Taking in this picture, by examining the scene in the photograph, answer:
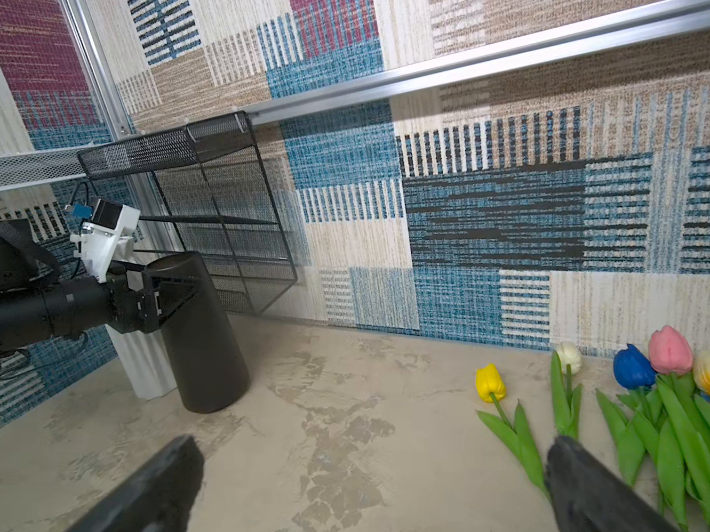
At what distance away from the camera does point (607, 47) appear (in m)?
0.340

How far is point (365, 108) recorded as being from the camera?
550 mm

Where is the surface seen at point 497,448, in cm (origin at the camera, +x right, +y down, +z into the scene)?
(15.7, 18.6, 39.1)

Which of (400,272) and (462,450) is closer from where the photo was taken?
(462,450)

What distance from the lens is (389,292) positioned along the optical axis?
65.4cm

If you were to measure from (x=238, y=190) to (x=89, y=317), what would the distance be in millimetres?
377

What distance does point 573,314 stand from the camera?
1.671 feet

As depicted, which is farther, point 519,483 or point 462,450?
point 462,450

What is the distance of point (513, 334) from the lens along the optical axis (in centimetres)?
56.5

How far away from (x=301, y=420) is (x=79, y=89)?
2.565 feet

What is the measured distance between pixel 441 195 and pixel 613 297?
0.887ft

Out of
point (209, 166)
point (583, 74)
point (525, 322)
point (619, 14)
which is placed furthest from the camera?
point (209, 166)

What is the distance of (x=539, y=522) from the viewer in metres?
0.318

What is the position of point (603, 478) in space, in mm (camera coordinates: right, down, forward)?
(53, 42, 75)

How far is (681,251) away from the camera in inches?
16.53

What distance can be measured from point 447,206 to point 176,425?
49.9cm

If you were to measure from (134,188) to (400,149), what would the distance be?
65.2 centimetres

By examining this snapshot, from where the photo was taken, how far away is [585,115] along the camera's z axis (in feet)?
1.371

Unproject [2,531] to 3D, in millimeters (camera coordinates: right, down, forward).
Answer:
(-400, 283, 441)

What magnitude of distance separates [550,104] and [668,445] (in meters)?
0.361

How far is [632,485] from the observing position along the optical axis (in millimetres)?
323

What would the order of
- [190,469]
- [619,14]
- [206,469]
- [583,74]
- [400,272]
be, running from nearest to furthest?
[190,469], [619,14], [583,74], [206,469], [400,272]

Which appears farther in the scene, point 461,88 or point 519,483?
point 461,88
